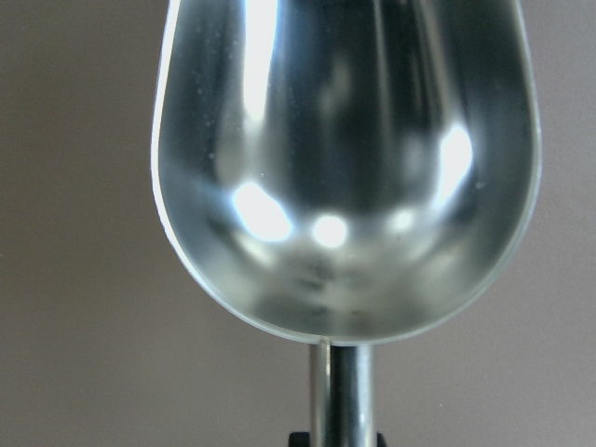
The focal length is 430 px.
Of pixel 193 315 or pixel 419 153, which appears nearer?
pixel 419 153

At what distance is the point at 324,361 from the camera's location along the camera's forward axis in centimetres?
8.1

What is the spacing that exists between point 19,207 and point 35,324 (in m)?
0.06

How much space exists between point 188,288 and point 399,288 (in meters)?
0.15

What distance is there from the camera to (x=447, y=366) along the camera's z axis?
0.24 m

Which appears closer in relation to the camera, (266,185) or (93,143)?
(266,185)

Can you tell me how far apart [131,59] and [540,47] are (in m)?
0.19

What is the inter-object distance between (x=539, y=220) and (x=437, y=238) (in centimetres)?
15.0

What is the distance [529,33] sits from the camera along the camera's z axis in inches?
8.00

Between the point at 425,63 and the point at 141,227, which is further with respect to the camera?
the point at 141,227

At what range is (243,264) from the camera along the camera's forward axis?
9.8cm

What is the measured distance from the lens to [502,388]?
9.61 inches

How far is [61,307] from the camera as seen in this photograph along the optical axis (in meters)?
0.23

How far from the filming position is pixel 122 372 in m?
0.24

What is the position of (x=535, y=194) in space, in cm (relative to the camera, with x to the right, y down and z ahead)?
(6.8, -0.8, 12.5)

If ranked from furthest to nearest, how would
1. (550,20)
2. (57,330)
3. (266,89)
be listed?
(57,330) → (550,20) → (266,89)

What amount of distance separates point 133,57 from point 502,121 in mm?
166

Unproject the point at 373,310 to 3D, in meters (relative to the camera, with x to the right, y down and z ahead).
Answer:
(0.017, 0.020, 0.096)

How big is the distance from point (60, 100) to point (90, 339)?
0.12 metres

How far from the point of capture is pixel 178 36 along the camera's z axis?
98 mm

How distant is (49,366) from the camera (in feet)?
0.77

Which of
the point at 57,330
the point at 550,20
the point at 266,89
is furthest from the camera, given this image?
the point at 57,330

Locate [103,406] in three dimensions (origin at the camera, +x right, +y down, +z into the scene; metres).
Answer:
(-0.110, 0.104, 0.242)
